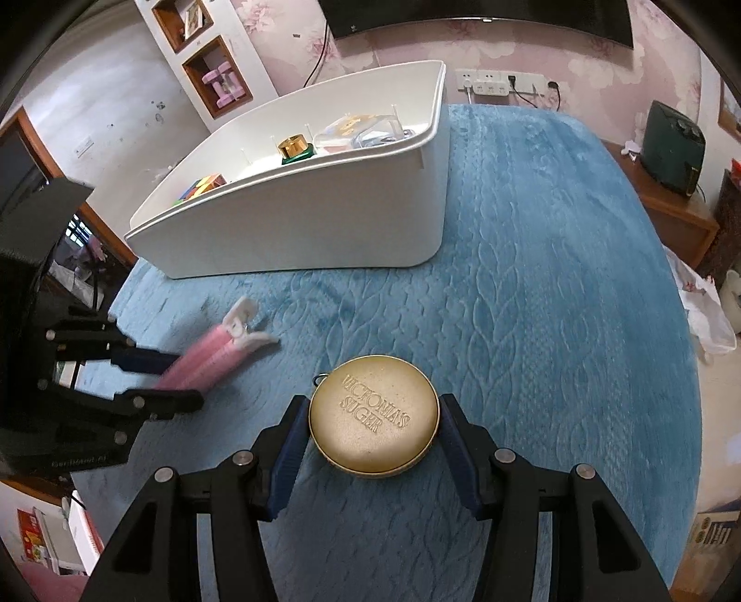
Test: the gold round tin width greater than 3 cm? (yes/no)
yes

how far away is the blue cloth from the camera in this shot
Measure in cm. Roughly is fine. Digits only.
14

